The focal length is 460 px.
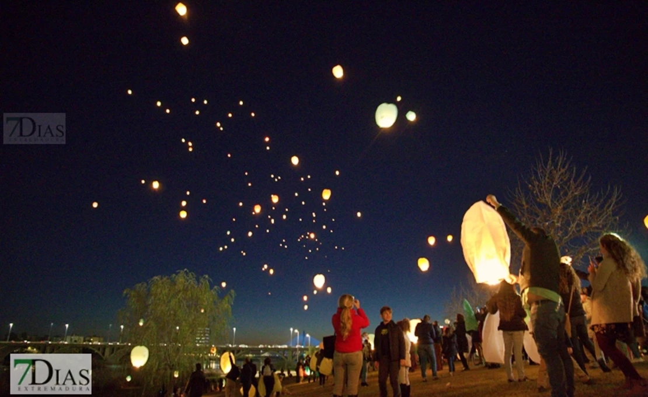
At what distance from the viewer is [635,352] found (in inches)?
345

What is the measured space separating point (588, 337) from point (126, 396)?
39162mm

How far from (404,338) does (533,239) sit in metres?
3.32

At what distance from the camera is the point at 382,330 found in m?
7.12

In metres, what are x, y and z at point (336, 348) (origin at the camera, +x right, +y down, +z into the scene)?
(0.18, 2.18, 6.63)

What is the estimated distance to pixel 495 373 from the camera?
9.35m

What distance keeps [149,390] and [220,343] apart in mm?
5111

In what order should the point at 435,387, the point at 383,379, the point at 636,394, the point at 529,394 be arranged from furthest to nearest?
the point at 435,387, the point at 383,379, the point at 529,394, the point at 636,394

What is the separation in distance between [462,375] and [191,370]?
2395 cm

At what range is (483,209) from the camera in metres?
7.02

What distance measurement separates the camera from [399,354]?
6.89 metres

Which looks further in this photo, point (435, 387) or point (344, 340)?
point (435, 387)

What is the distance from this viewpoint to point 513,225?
184 inches

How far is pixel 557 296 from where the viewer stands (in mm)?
4438

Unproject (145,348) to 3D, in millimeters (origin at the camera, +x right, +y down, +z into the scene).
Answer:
(-10385, 8736, 26641)

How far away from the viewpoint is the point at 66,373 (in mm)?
14945

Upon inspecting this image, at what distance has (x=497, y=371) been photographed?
9844mm

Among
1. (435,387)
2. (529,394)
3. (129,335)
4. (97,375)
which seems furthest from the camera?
(97,375)

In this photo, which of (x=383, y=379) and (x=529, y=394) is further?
(x=383, y=379)

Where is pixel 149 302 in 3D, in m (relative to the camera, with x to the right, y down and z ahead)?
(-11.55, 6.89, 30.33)

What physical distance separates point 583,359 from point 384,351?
2.92 metres

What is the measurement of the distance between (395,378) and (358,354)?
78cm

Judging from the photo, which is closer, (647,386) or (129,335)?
(647,386)
